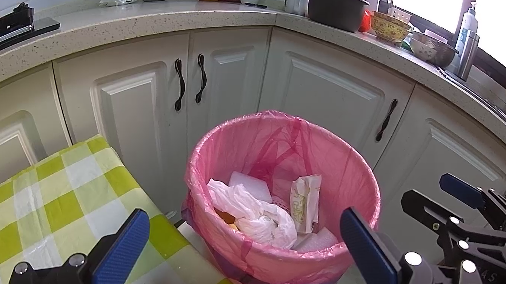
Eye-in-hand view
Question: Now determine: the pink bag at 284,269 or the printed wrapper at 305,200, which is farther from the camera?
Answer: The printed wrapper

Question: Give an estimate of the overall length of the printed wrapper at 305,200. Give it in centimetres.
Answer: 9.5 cm

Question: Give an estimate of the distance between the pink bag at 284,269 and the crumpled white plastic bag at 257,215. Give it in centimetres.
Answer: 11.6 cm

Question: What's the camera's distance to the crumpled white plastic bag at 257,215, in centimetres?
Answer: 30.1 cm

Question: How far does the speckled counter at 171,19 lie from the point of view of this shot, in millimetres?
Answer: 373 mm

